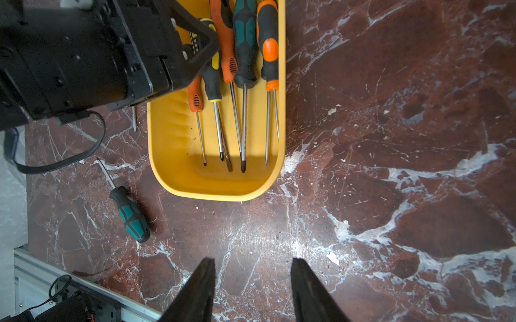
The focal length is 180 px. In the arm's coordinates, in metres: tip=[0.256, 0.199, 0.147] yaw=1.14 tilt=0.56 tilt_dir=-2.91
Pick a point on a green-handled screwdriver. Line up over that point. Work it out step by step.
Green-handled screwdriver: at (244, 16)
Where the gripper would land: (293, 202)
Offset right in the picture ≈ -0.052 m
Offset up in the picture ≈ 0.201 m
Picture right, in the arm's axes = (cos(yaw), sin(yaw)) = (cos(1.14), sin(1.14)) = (0.418, 0.909)
Picture up, in the arm's axes = (-sin(yaw), cos(yaw)) = (-0.909, 0.418)
Move = offset right × picture right + offset up × picture up = -0.052 × (0.418, 0.909) + 0.201 × (-0.909, 0.418) = (-0.204, 0.037) m
Goal = tip + move = (0.256, 0.199) + (-0.204, 0.037) = (0.052, 0.236) m
Length of the move = √((-0.204)² + 0.037²) = 0.207 m
Lined up already (within 0.02 m)? 0.207 ≥ 0.02, so no
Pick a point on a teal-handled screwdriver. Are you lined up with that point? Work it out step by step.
Teal-handled screwdriver: at (135, 222)
Where the gripper would land: (293, 202)
Offset right in the picture ≈ -0.245 m
Offset up in the picture ≈ -0.048 m
Picture right, in the arm's axes = (cos(yaw), sin(yaw)) = (cos(1.14), sin(1.14)) = (0.418, 0.909)
Picture up, in the arm's axes = (-sin(yaw), cos(yaw)) = (-0.909, 0.418)
Move = offset right × picture right + offset up × picture up = -0.245 × (0.418, 0.909) + (-0.048) × (-0.909, 0.418) = (-0.059, -0.243) m
Goal = tip + move = (0.256, 0.199) + (-0.059, -0.243) = (0.197, -0.044) m
Length of the move = √((-0.059)² + (-0.243)²) = 0.250 m
Lined up (within 0.02 m)? 0.250 ≥ 0.02, so no
